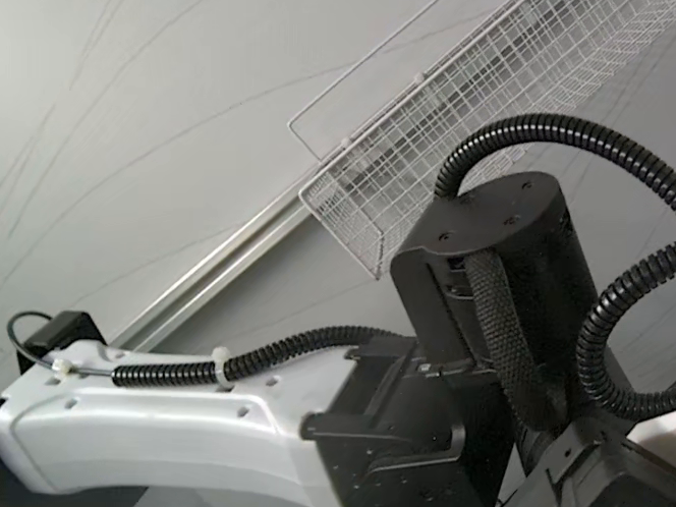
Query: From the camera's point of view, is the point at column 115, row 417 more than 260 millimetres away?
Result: yep
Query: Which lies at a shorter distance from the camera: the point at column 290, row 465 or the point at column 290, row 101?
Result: point at column 290, row 465
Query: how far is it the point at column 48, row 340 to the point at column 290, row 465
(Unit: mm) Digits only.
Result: 155
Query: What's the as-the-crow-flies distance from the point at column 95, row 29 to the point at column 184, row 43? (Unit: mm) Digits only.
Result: 68
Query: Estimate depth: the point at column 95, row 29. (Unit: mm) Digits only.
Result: 703
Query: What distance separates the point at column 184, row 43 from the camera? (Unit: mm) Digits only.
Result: 695
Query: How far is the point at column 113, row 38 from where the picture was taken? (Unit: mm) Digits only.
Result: 702
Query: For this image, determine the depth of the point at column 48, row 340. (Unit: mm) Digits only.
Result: 410
